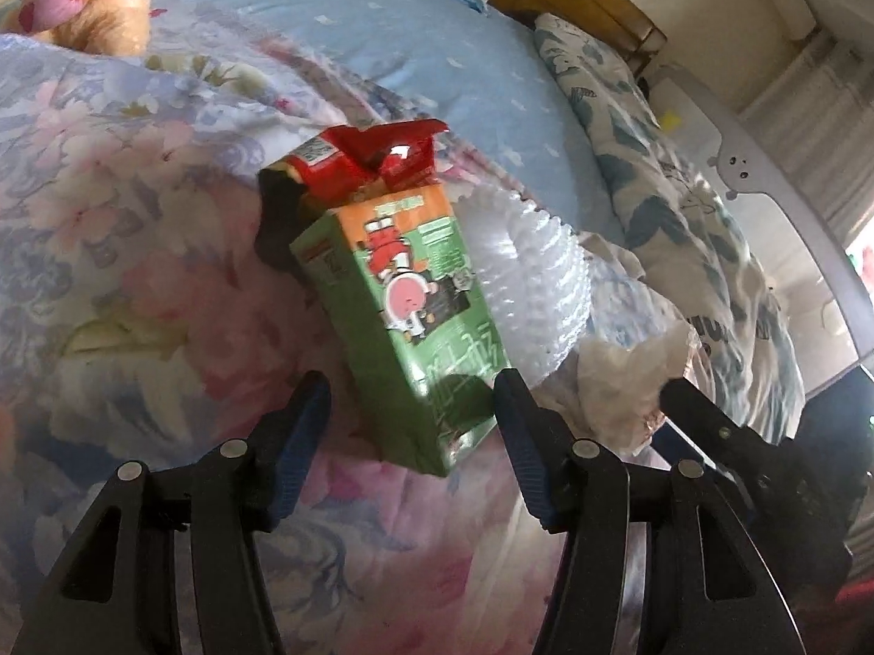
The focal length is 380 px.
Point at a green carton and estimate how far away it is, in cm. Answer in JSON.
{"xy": [387, 262], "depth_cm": 10.5}
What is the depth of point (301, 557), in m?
0.090
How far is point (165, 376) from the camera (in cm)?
10.2
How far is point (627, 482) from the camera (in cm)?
6.0
